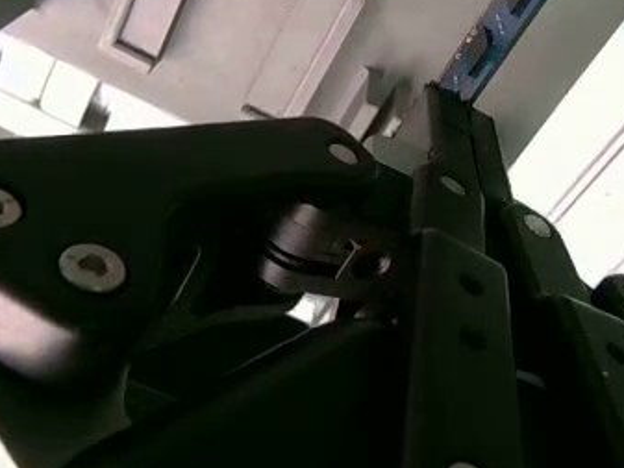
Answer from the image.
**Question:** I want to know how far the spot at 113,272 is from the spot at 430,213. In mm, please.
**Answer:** 49 mm

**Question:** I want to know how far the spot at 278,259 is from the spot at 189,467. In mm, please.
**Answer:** 47 mm

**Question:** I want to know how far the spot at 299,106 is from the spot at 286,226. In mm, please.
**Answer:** 132 mm

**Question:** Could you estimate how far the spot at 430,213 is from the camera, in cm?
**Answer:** 10.7 cm

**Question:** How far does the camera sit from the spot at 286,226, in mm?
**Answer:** 107 mm

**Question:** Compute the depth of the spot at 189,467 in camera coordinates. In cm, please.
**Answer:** 6.5 cm

